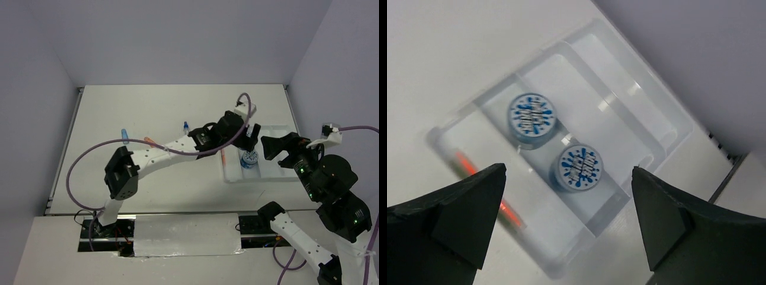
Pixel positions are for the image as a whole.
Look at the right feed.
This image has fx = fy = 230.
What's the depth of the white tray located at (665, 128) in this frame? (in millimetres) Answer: 435 mm
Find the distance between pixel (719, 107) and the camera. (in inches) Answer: 17.8 in
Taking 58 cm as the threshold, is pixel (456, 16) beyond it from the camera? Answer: no
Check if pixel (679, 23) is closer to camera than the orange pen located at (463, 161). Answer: no
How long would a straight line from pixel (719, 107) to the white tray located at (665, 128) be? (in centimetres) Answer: 12.2 cm
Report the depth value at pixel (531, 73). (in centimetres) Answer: 39.3 cm
